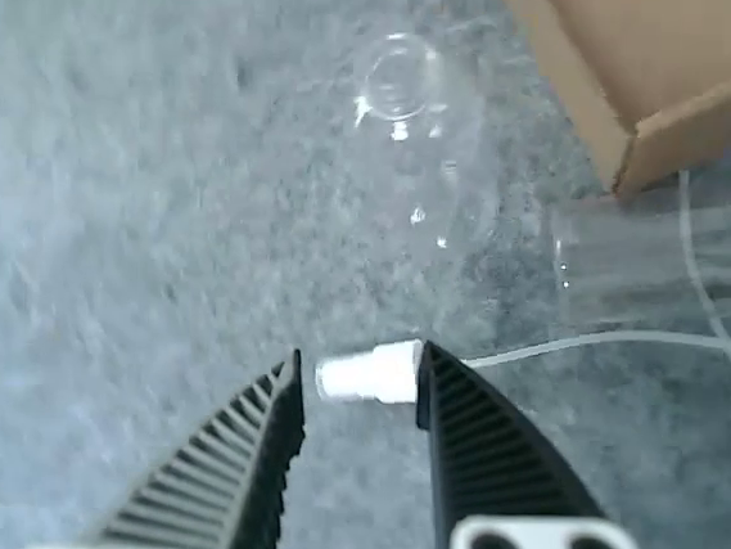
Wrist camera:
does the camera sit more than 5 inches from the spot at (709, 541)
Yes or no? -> yes
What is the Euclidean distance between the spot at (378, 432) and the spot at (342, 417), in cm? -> around 1.6 centimetres
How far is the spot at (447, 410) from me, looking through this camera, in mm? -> around 111 millimetres
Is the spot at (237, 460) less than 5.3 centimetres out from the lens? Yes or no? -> no
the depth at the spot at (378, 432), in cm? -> around 22.3 centimetres
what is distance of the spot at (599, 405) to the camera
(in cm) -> around 20.8 centimetres
